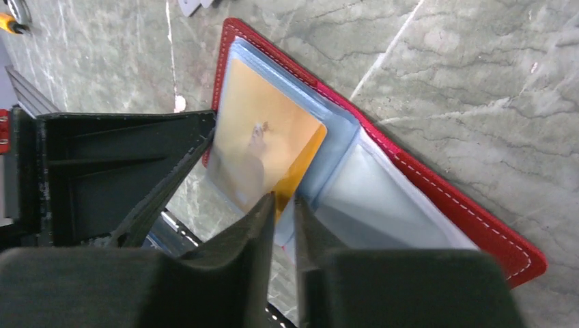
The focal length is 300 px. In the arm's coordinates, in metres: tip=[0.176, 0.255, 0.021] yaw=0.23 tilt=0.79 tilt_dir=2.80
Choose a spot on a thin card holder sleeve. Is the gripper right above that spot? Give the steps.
Thin card holder sleeve: pixel (521, 260)
Where the gripper would land: (300, 189)
Offset right in the picture ~ 0.095 m
Offset up in the picture ~ 0.011 m (as if seen from straight overhead; perspective puts the point's pixel below the landing spot)
Picture right, in the arm's axes = (cos(yaw), sin(yaw)) = (cos(0.23), sin(0.23)) = (0.974, 0.228)
Picture up, in the arm's axes = (-sin(yaw), cos(yaw)) = (-0.228, 0.974)
Move = offset right * picture right + offset up * picture up = 0.095 * (0.974, 0.228) + 0.011 * (-0.228, 0.974) = (0.090, 0.032) m
Goal = tip + move = (0.176, 0.255) + (0.090, 0.032) = (0.266, 0.287) m
Distance to move = sqrt(0.090**2 + 0.032**2) = 0.096 m
Lined up (within 0.02 m)? 0.096 >= 0.02, so no
